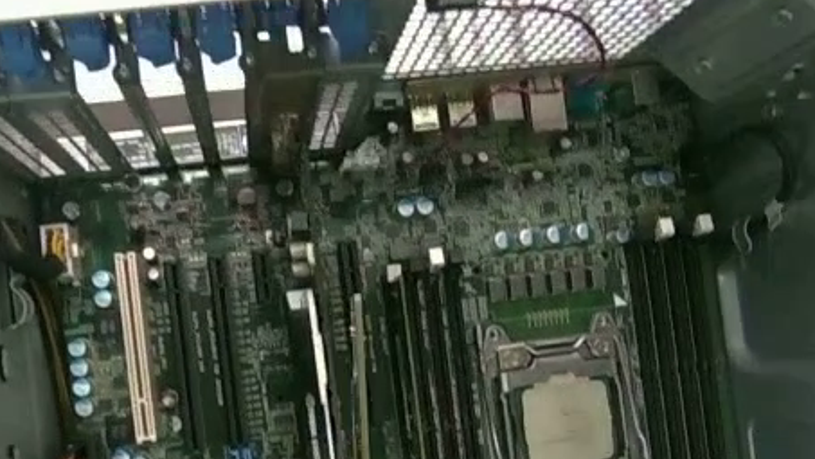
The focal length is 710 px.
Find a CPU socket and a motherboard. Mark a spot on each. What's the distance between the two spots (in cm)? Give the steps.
CPU socket: pixel (567, 432), depth ≈ 34.3 cm
Motherboard: pixel (515, 260), depth ≈ 35.1 cm
Difference across the image ≈ 8.7 cm
Depth difference = 35.1 - 34.3 = 0.8 cm
Total distance = √(difference across the image² + depth difference²) = √(8.7² + 0.8²) = 8.7 cm
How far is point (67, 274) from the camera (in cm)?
31.1
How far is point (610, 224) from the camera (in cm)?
35.6
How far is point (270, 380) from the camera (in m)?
0.338
